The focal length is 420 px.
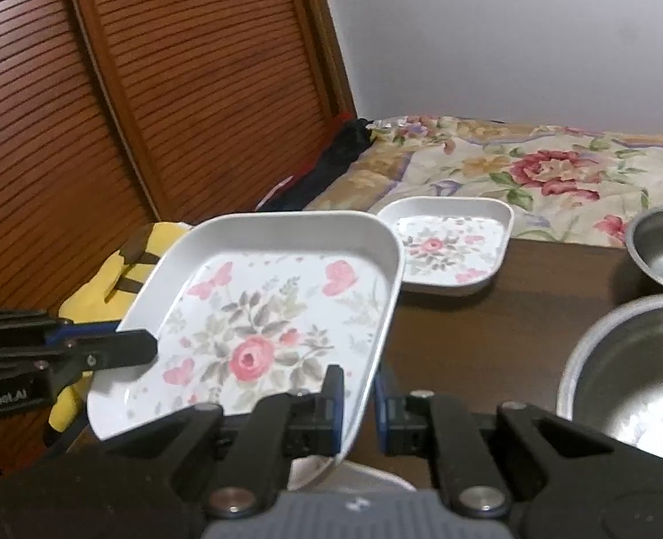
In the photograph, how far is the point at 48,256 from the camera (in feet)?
2.24

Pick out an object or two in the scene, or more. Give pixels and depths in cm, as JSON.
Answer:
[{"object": "slatted wooden door", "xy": [70, 70], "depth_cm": 65.2}, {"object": "small plate", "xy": [447, 248], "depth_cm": 39.4}, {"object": "bed", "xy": [559, 168], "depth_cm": 98.2}]

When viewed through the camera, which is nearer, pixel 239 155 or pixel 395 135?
pixel 239 155

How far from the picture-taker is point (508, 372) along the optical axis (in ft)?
0.87

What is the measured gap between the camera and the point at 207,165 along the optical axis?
0.96m

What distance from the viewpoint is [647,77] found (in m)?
1.35

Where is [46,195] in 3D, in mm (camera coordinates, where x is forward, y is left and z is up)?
(665, 543, 140)

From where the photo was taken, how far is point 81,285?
2.452 ft

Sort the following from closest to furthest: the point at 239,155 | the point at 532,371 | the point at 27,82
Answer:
the point at 532,371
the point at 27,82
the point at 239,155

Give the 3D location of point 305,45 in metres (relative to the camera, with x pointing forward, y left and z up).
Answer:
(1.173, 0.087, 0.685)

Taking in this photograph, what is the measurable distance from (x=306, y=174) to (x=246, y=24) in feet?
1.49

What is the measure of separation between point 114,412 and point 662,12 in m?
2.12

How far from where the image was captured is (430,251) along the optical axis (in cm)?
39.7

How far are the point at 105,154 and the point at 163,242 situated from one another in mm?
240

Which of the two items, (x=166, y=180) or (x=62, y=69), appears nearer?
(x=62, y=69)

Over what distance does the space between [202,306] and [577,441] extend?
0.19 meters

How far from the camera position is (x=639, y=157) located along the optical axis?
92.7 cm

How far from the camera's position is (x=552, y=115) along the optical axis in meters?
1.73
